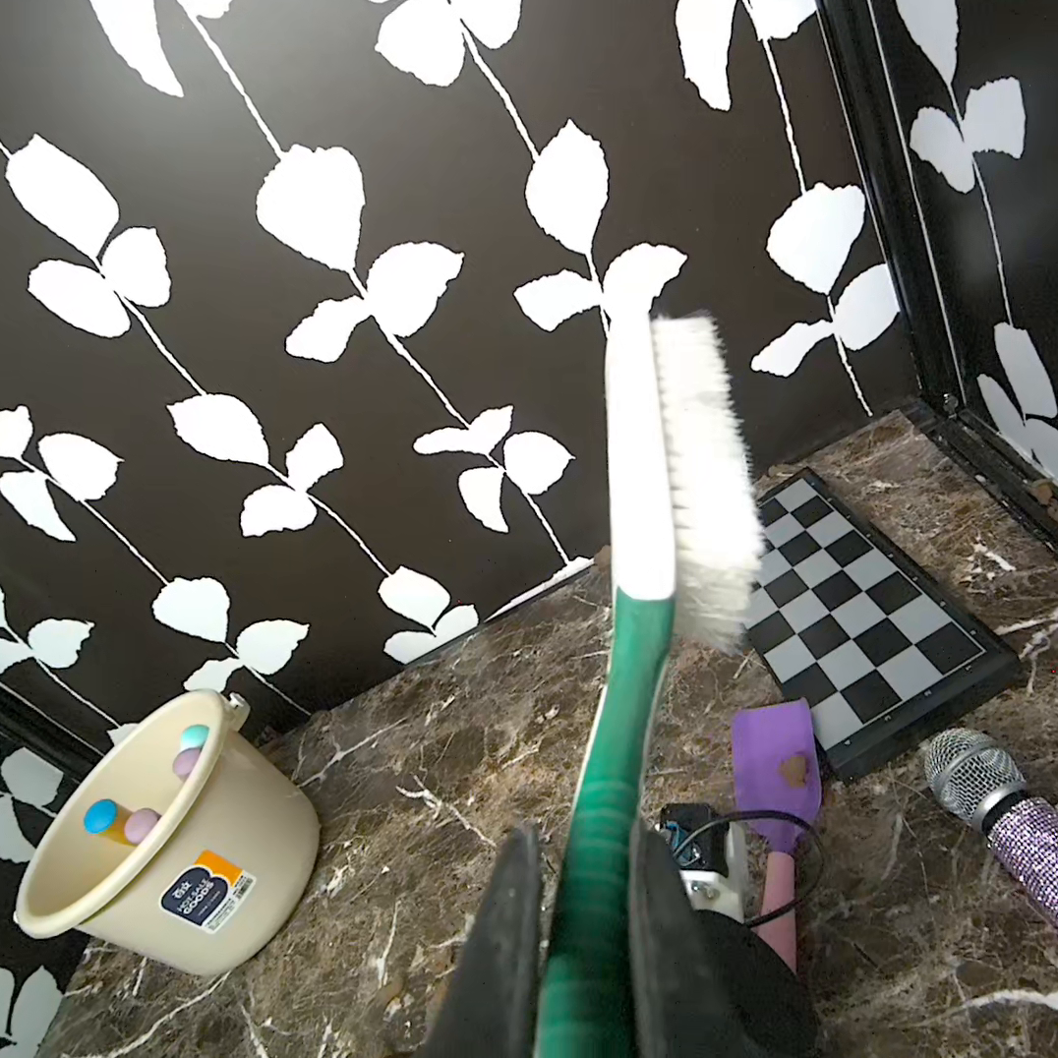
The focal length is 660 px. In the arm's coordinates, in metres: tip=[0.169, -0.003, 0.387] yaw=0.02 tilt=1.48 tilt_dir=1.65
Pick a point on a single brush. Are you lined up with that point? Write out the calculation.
Single brush: at (637, 492)
Where the gripper would land, going straight down: (580, 861)
Gap right in the image ≈ 0.020 m
Gap up in the image ≈ 0.055 m
Image right, in the arm's axes = (cos(yaw), sin(yaw)) = (cos(0.02), sin(0.02)) = (1.000, 0.020)
Image up, in the arm's axes = (-sin(yaw), cos(yaw)) = (-0.020, 1.000)
Move = gap right × image right + gap up × image up = 0.020 × (1.000, 0.020) + 0.055 × (-0.020, 1.000) = (0.019, 0.055) m
New position = tip + move = (0.169, -0.003) + (0.019, 0.055) = (0.188, 0.052) m
Length of the move = √(0.019² + 0.055²) = 0.058 m
Lined up (within 0.02 m)? 0.058 ≥ 0.02, so no
